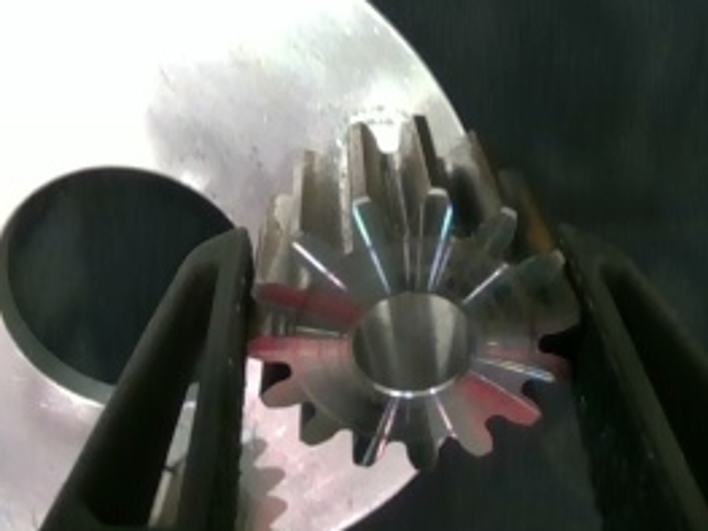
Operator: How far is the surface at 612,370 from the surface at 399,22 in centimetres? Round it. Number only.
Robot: 8
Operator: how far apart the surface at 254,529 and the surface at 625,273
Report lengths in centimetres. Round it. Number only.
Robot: 11
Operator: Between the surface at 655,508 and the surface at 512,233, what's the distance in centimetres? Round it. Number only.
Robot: 4
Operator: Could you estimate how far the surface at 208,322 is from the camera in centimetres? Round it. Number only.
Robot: 10
